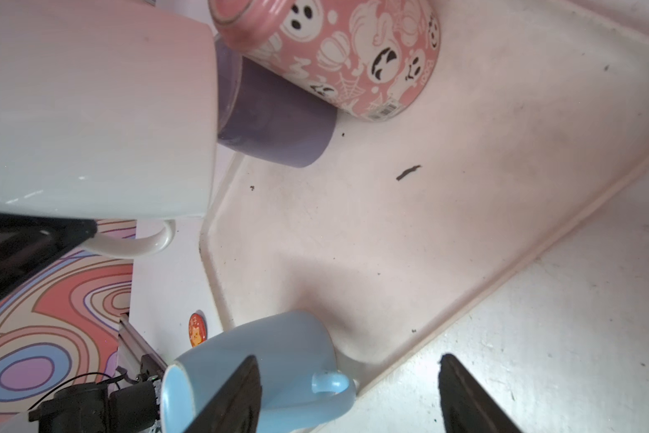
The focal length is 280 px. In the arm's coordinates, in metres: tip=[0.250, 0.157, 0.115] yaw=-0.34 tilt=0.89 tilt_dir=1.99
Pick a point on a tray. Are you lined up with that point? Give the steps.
Tray: pixel (549, 107)
Where the gripper would land if lowered vertically: (446, 317)
Offset right in the picture ≈ 0.060 m
Offset up in the picture ≈ 0.106 m
Picture right, in the arm's axes = (cos(yaw), sin(yaw)) = (cos(-0.34), sin(-0.34)) = (0.943, -0.333)
Picture up, in the arm's axes = (-sin(yaw), cos(yaw)) = (0.333, 0.943)
Move = offset right * picture right + offset up * picture up = 0.060 * (0.943, -0.333) + 0.106 * (0.333, 0.943) = (0.092, 0.080) m
Goal = tip + move = (0.250, 0.157) + (0.092, 0.080) = (0.342, 0.237) m
Length of the move = sqrt(0.092^2 + 0.080^2) = 0.122 m
Lined up (within 0.02 m)? 0.122 >= 0.02, so no
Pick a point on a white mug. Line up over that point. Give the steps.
White mug: pixel (90, 72)
Where the gripper would land if lowered vertically: (446, 317)
Offset right in the picture ≈ -0.053 m
Offset up in the picture ≈ 0.093 m
Picture right, in the arm's axes = (cos(yaw), sin(yaw)) = (cos(-0.34), sin(-0.34)) = (0.943, -0.333)
Picture up, in the arm's axes = (-sin(yaw), cos(yaw)) = (0.333, 0.943)
Move = offset right * picture right + offset up * picture up = -0.053 * (0.943, -0.333) + 0.093 * (0.333, 0.943) = (-0.019, 0.105) m
Goal = tip + move = (0.250, 0.157) + (-0.019, 0.105) = (0.231, 0.262) m
Length of the move = sqrt((-0.019)^2 + 0.105^2) = 0.107 m
Lined up before moving (within 0.02 m)? 0.107 >= 0.02, so no
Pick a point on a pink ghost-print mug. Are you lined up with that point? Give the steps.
Pink ghost-print mug: pixel (336, 23)
Where the gripper would land if lowered vertically: (446, 317)
Offset right in the picture ≈ -0.010 m
Offset up in the picture ≈ 0.133 m
Picture right, in the arm's axes = (cos(yaw), sin(yaw)) = (cos(-0.34), sin(-0.34)) = (0.943, -0.333)
Picture up, in the arm's axes = (-sin(yaw), cos(yaw)) = (0.333, 0.943)
Move = offset right * picture right + offset up * picture up = -0.010 * (0.943, -0.333) + 0.133 * (0.333, 0.943) = (0.035, 0.129) m
Goal = tip + move = (0.250, 0.157) + (0.035, 0.129) = (0.285, 0.286) m
Length of the move = sqrt(0.035^2 + 0.129^2) = 0.134 m
Lined up (within 0.02 m)? 0.134 >= 0.02, so no
